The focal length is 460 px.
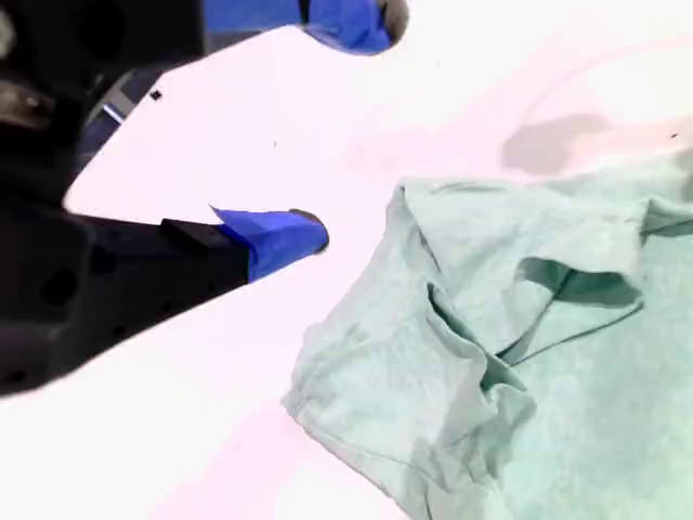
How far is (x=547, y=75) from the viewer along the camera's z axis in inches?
8.61

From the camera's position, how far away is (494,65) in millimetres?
247
